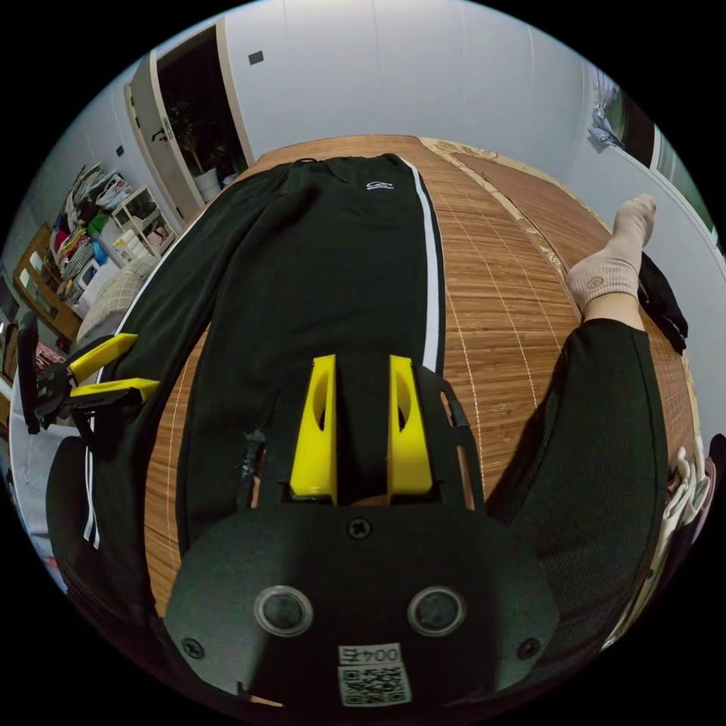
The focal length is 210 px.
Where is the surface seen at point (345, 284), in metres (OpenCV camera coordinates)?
(-0.028, -0.121, 0.291)

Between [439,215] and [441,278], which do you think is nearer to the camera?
[441,278]

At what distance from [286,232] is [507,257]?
434 mm

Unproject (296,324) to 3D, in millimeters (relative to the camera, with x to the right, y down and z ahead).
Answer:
(-90, -57, 265)

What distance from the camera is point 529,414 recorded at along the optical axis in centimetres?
21.6

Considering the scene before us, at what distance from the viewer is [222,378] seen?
23.6 cm

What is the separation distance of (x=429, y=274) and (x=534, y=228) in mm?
442

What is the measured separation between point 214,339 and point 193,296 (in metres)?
0.134

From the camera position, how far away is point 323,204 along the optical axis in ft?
1.281

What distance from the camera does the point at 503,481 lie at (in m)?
0.191

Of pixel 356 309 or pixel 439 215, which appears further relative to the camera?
pixel 439 215

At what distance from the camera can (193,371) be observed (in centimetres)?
25.6

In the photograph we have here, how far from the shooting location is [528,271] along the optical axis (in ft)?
1.013

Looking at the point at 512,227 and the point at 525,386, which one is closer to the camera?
the point at 525,386

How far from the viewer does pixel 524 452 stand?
0.199m

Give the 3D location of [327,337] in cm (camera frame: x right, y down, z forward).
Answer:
(-4.5, -3.8, 25.7)

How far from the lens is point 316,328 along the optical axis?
10.33 inches

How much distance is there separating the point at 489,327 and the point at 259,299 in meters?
0.336

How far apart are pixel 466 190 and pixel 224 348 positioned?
0.736 meters

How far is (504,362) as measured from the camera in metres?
0.244

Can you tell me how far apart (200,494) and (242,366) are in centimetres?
16.9
